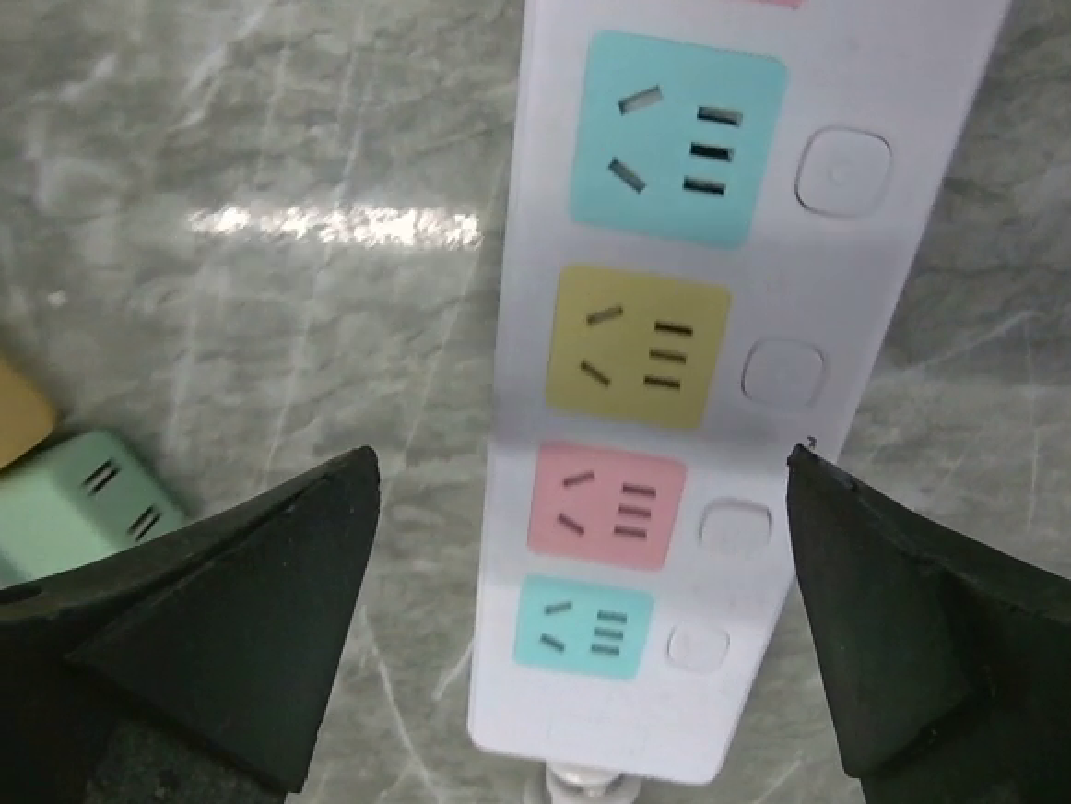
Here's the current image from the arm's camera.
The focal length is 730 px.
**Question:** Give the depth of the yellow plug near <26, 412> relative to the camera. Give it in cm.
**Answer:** Approx. 20.0 centimetres

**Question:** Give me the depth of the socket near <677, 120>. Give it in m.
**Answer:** Approx. 0.126 metres

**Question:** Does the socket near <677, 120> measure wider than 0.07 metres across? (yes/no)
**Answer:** No

